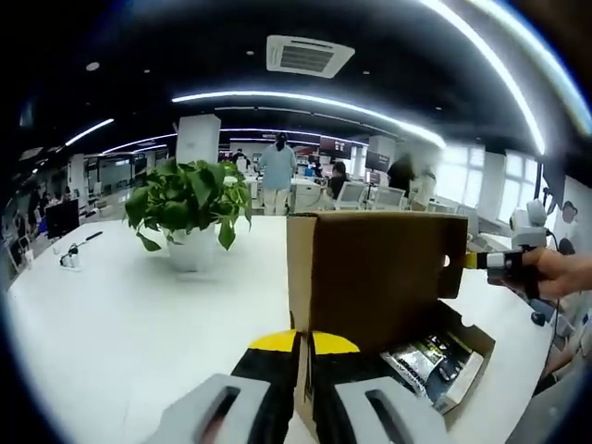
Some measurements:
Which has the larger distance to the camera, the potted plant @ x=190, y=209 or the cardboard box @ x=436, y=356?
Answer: the potted plant
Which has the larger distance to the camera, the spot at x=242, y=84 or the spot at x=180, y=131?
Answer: the spot at x=180, y=131
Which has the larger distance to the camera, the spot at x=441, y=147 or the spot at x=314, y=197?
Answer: the spot at x=441, y=147
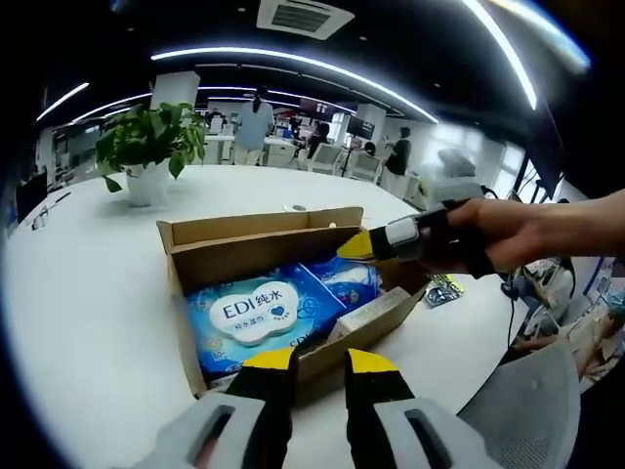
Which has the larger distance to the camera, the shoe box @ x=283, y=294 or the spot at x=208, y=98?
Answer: the spot at x=208, y=98
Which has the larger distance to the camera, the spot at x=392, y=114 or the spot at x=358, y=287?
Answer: the spot at x=392, y=114
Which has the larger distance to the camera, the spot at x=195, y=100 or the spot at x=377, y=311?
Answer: the spot at x=195, y=100
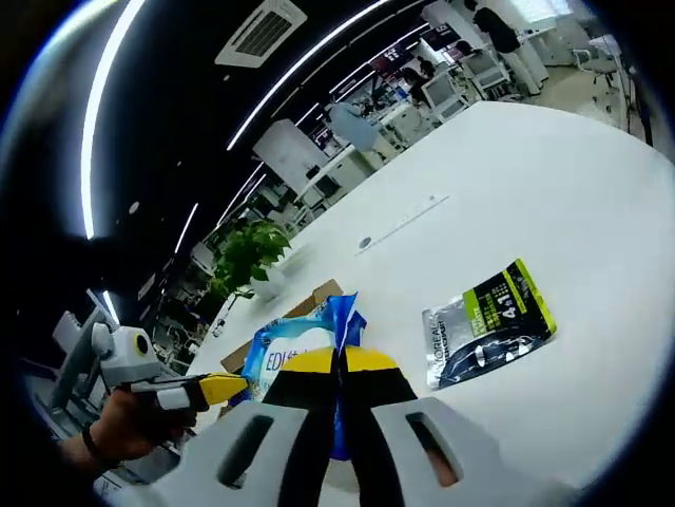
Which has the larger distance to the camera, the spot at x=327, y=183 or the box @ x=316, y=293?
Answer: the spot at x=327, y=183
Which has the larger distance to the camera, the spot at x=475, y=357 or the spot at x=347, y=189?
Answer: the spot at x=347, y=189
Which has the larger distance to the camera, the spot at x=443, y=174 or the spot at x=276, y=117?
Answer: the spot at x=276, y=117
